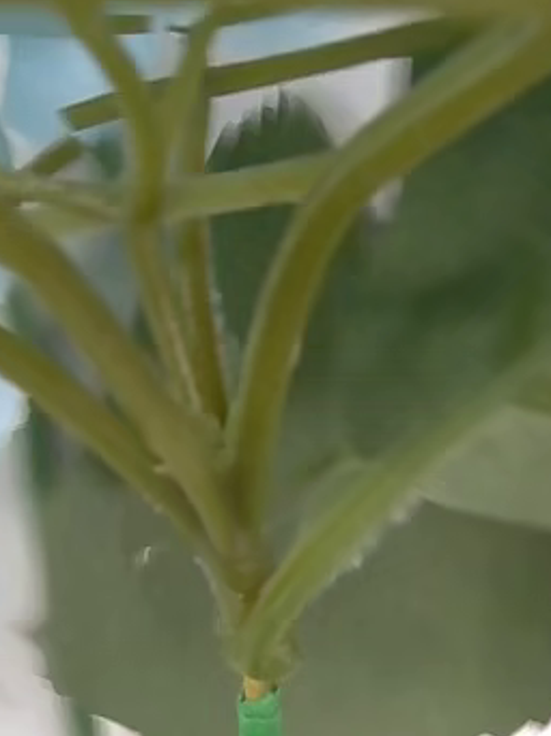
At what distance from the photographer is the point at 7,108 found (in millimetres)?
129

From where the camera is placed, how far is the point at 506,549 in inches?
5.23

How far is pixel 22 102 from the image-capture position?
12.9 cm

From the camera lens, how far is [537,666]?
0.446 feet

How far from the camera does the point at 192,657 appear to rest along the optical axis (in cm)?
13.5

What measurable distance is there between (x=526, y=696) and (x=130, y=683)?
0.067 meters

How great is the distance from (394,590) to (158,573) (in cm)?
3.8

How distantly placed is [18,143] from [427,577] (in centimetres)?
9.0

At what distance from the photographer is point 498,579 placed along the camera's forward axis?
134mm

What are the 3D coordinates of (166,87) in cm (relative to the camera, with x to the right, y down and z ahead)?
(-1.5, -3.9, 12.5)

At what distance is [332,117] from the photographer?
0.413 ft

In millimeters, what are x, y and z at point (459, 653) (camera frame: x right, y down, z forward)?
(30, 47, 135)

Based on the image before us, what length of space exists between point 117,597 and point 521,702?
7.1 centimetres

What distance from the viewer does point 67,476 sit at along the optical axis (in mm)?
142

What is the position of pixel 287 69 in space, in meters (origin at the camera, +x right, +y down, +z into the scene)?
(0.002, -0.042, 0.126)

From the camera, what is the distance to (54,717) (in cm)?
15.0
